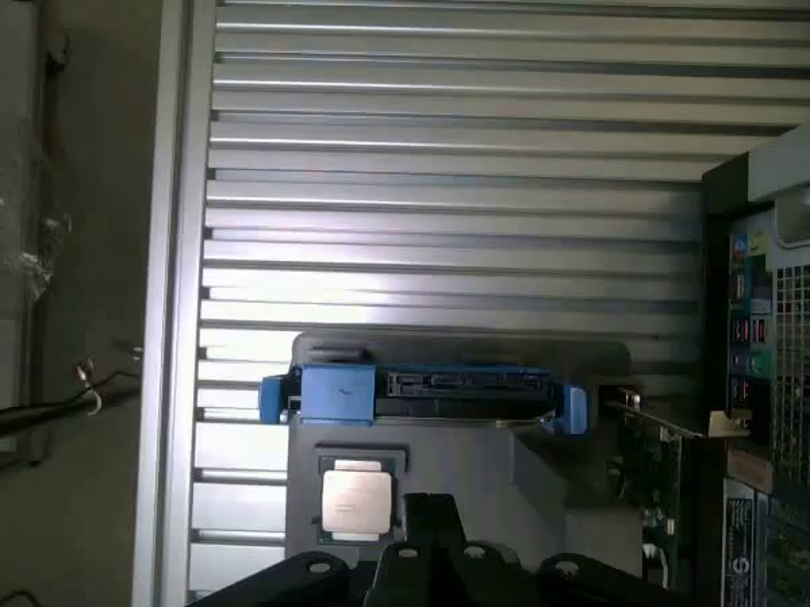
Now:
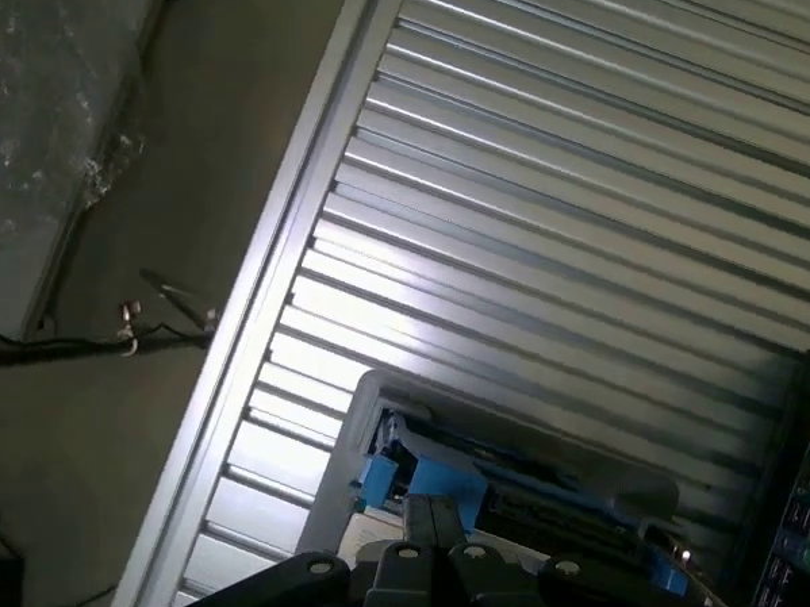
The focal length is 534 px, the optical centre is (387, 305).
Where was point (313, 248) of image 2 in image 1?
[211, 237]
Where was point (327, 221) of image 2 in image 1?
[216, 208]
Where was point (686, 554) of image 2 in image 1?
[637, 398]
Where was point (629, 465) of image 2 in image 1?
[574, 341]
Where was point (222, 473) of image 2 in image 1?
[194, 479]
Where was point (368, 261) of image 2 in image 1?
[267, 233]
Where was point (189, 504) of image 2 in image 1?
[173, 519]
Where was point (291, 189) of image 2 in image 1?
[172, 189]
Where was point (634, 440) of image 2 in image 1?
[572, 316]
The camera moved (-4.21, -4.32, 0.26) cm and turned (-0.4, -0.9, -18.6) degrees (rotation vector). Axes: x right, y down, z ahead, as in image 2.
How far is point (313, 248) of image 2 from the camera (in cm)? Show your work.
Match in image 1: (211, 237)
Lens distortion: small
Without the rotation = (211, 237) rotated by (0.4, 0.9, 18.6) degrees = (251, 183)
Disparity in y = 183 - 248 = -65 px
Pixels from centre = 183 - 305 = -122 px
Depth = (focal length * move down - pixels from centre * move ahead) / disparity = (534 * (-4.32) - (-122) * 0.26) / (-65) = (-2306.88 - (-31.72)) / (-65) = -2275.16 / (-65) = 35.0 cm
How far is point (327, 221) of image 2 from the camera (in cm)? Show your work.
Match in image 1: (216, 208)
Lens distortion: small
Without the rotation = (216, 208) rotated by (0.4, 0.9, 18.6) degrees = (265, 157)
Disparity in y = 157 - 221 = -64 px
Pixels from centre = 157 - 305 = -148 px
Depth = (focal length * move down - pixels from centre * move ahead) / disparity = (534 * (-4.32) - (-148) * 0.26) / (-64) = (-2306.88 - (-38.48)) / (-64) = -2268.4 / (-64) = 35.4 cm
